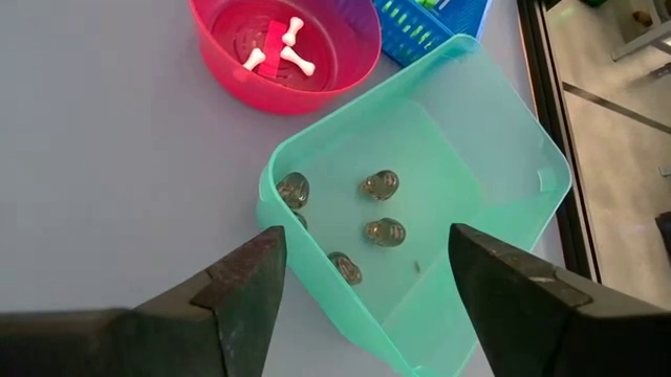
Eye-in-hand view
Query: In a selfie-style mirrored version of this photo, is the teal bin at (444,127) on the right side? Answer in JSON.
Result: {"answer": "no"}
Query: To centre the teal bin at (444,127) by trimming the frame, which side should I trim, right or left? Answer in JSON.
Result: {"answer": "left"}
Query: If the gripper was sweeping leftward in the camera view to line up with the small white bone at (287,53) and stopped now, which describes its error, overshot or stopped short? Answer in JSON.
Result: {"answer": "stopped short"}
